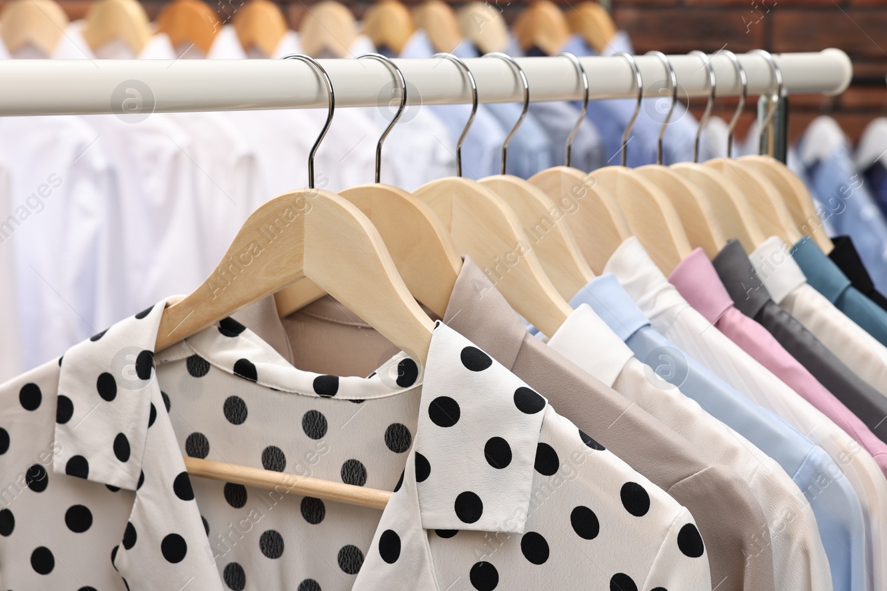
the shirt collar at <644, 281> depth (from camera): 0.920 m
distance between the metal hanger hook at <328, 111> and the point at <144, 171>: 0.439 m
the metal hanger hook at <328, 111> depth value: 0.848 m
